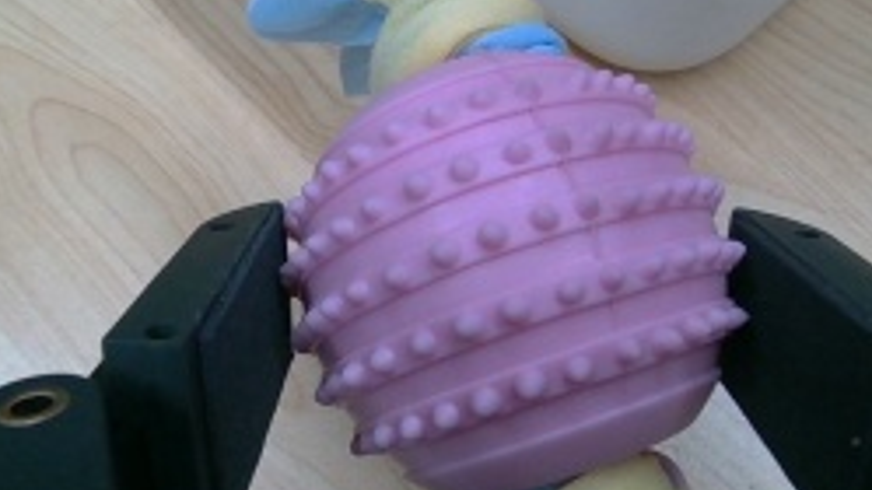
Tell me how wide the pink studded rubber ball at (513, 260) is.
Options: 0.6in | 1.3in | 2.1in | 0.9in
2.1in
